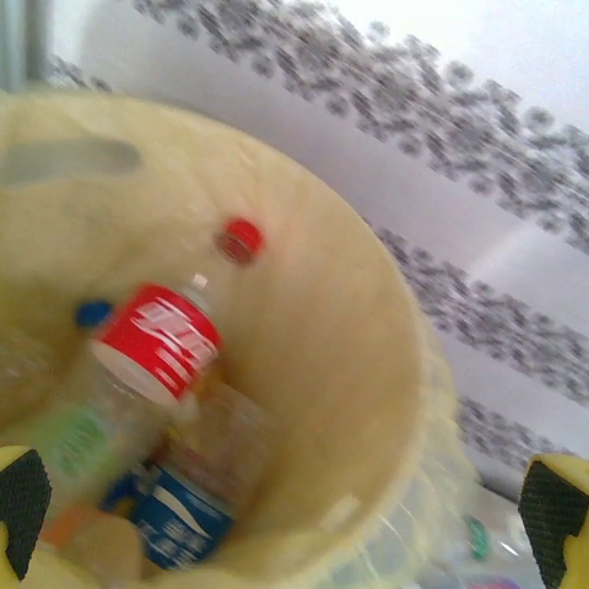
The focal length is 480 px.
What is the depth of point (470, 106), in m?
0.318
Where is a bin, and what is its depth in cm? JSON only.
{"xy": [385, 356], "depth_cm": 26.2}
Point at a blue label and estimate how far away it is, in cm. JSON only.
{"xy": [179, 515], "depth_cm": 31.3}
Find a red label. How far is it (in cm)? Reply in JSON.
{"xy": [155, 341], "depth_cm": 26.4}
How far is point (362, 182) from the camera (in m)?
0.379
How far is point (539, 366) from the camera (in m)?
0.448
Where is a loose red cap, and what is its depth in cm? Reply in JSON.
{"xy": [242, 237], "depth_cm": 33.0}
